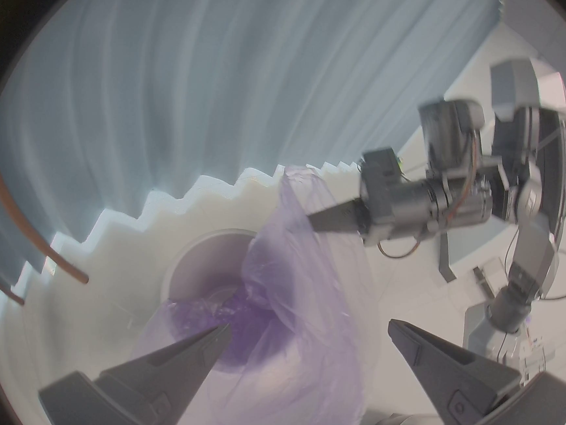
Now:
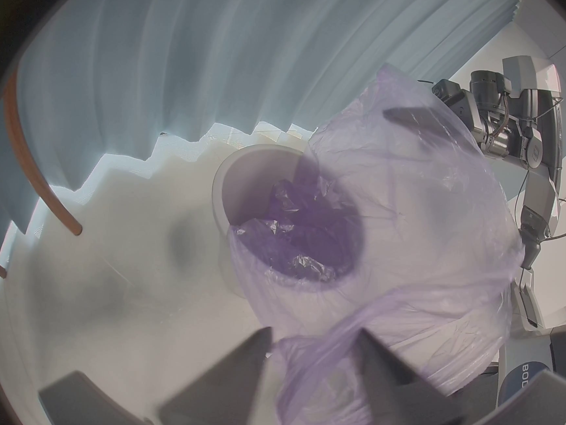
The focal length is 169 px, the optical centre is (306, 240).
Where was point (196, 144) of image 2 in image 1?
[182, 199]
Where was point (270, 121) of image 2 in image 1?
[256, 167]
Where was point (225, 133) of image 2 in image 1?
[212, 183]
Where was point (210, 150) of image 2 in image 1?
[196, 203]
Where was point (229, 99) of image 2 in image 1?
[210, 153]
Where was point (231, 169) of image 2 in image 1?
[176, 263]
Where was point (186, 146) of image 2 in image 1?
[174, 202]
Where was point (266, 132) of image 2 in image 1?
[254, 177]
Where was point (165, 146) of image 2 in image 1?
[155, 202]
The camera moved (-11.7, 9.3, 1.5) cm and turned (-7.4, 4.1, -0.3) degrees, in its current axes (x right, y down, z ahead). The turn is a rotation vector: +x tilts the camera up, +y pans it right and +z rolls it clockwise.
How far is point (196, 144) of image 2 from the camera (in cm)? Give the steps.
Same point in image 1: (182, 199)
Lens distortion: too large to triangulate
Estimated depth: about 45.3 cm
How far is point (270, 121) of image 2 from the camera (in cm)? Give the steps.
Same point in image 1: (256, 167)
Lens distortion: too large to triangulate
Estimated depth: about 63.8 cm
